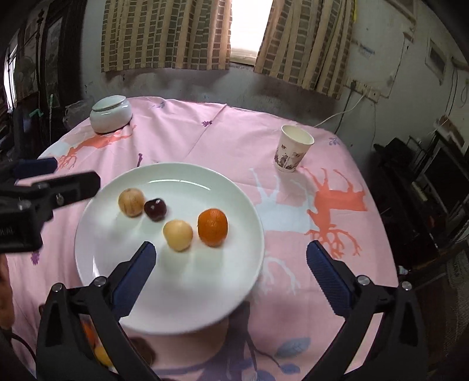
(1) which is tinier in reality, the paper cup or the bright orange dimpled tangerine?
Solution: bright orange dimpled tangerine
(2) With the paper cup as the destination, does the white oval ceramic plate seen at (193, 287) travel closer to the camera or farther from the camera?
Solution: farther
(3) Tell me whether the paper cup has to head closer to the camera or farther from the camera to reach the bright orange dimpled tangerine.
Solution: closer
(4) Which horizontal direction does the bright orange dimpled tangerine take toward the paper cup in this image, right or left?
Solution: right
(5) Which direction in the image, down or up, should the white oval ceramic plate seen at (193, 287) be moved toward the paper cup?
Solution: up
(6) can you tell me if the paper cup is down or up from the bright orange dimpled tangerine in the picture?
Solution: up
